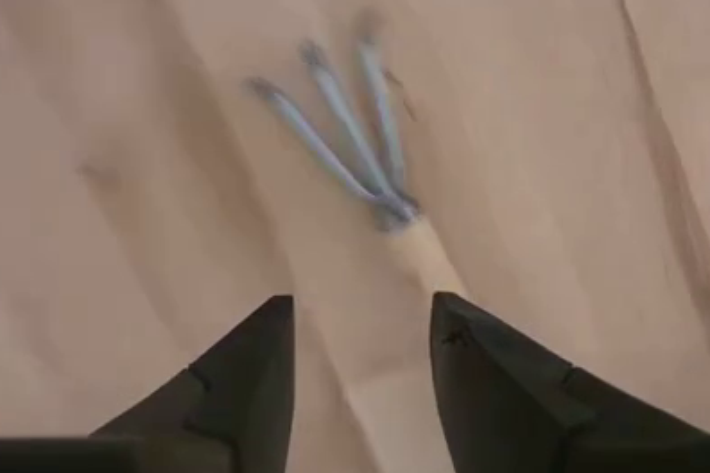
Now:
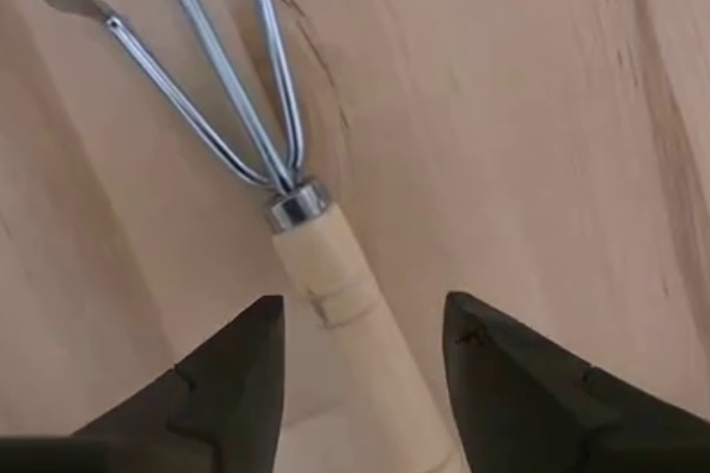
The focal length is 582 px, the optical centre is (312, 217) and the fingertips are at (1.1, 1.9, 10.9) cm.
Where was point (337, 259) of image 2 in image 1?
[425, 250]
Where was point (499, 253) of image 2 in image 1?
[542, 249]
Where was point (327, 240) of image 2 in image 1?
[418, 237]
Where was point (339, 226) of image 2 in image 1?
[426, 228]
